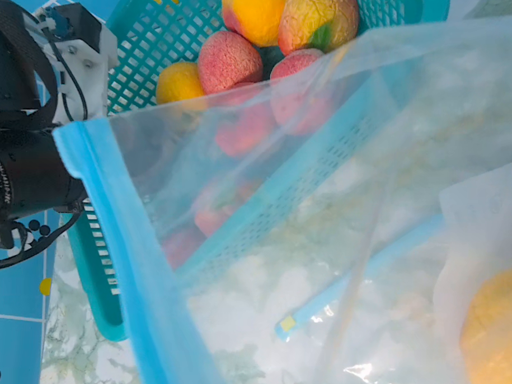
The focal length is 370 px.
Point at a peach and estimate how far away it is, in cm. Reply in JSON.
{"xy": [318, 20], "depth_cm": 30.1}
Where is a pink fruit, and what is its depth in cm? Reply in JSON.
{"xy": [229, 60], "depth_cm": 34.7}
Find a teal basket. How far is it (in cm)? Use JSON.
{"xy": [165, 18], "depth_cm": 39.0}
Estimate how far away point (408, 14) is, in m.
0.234
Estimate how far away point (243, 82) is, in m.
0.357
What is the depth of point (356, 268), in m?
0.321
